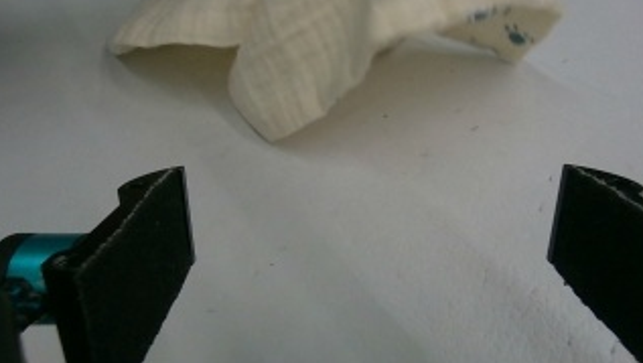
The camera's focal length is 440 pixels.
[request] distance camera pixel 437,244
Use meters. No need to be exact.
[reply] 0.17 m.
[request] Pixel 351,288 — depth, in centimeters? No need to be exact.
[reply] 16 cm.
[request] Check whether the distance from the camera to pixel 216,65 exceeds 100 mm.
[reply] Yep.
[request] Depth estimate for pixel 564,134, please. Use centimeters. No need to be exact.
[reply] 21 cm.
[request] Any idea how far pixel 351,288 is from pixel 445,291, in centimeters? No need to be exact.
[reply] 3 cm.
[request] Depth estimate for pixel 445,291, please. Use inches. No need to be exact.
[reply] 6 in.
